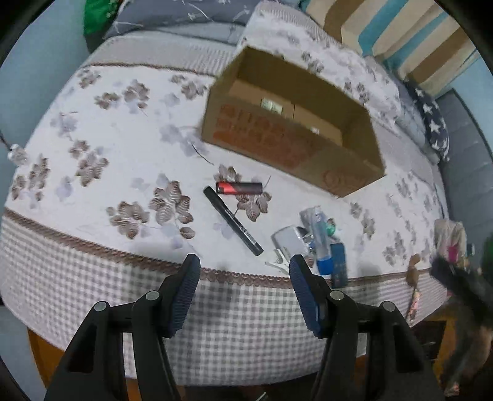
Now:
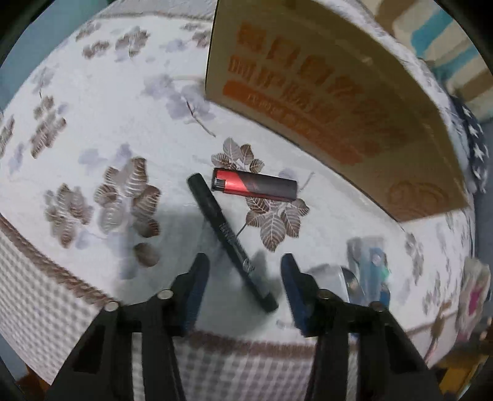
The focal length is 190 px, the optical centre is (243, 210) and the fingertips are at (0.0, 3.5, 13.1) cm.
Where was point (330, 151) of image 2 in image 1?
[279, 162]
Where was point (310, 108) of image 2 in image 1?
[263, 141]
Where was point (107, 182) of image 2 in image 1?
[157, 196]
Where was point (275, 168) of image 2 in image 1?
[249, 176]
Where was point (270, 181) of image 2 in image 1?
[247, 185]
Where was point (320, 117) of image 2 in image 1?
[269, 145]
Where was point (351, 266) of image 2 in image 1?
[306, 227]
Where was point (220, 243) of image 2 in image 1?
[226, 220]
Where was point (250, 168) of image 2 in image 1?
[234, 179]
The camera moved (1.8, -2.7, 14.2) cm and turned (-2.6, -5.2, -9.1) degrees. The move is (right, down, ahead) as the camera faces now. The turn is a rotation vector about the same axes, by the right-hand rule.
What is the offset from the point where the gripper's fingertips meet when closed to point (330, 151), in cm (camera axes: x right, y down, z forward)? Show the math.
Same point in image 1: (279, 162)
Lens distortion: too large to triangulate
Depth ≈ 17.6 cm
Right of the camera ≈ 9.0 cm
Down from the camera ≈ -6.1 cm
From the fingertips = (right, down, depth) - fingertips = (9.0, -6.1, 17.6) - (0.0, 3.5, 13.1) = (9.0, -9.6, 4.5) cm
Would the fingertips close on that exact spot? no
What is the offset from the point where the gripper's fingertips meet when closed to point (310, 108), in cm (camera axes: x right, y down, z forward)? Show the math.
Same point in image 1: (263, 141)
Lens distortion: too large to triangulate
Depth ≈ 13.9 cm
Right of the camera ≈ 5.8 cm
Down from the camera ≈ -8.7 cm
From the fingertips = (right, down, depth) - fingertips = (5.8, -8.7, 13.9) - (0.0, 3.5, 13.1) = (5.8, -12.2, 0.8) cm
Would the fingertips close on that exact spot? no
